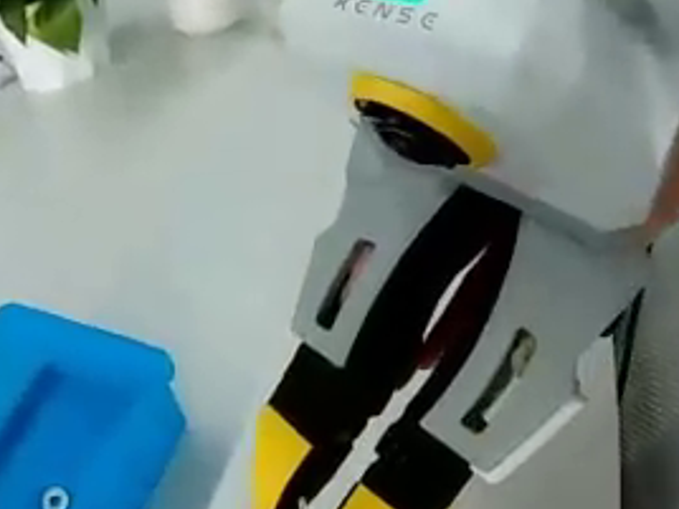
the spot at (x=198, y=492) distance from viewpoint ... 0.238 metres.
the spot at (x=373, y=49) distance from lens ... 0.074 metres.
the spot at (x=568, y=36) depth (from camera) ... 0.065 metres.
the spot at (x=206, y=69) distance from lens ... 0.594 metres.
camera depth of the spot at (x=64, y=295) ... 0.339 metres.
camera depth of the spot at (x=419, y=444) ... 0.135 metres.
